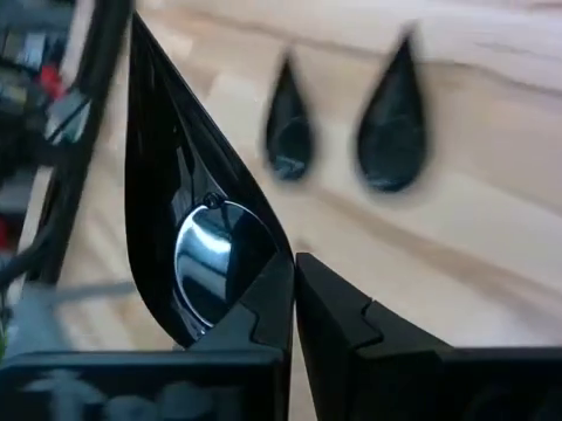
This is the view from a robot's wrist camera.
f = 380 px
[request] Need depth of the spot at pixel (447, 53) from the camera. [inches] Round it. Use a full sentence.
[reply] The depth of the spot at pixel (447, 53) is 9 in.
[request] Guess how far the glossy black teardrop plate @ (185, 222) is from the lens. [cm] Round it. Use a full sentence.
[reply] Seen from the camera, the glossy black teardrop plate @ (185, 222) lies at a depth of 13 cm.
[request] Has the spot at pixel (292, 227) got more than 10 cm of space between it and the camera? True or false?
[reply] true
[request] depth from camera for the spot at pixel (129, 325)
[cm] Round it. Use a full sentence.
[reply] From the lens, the spot at pixel (129, 325) is about 43 cm away.
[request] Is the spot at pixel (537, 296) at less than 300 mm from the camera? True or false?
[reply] true
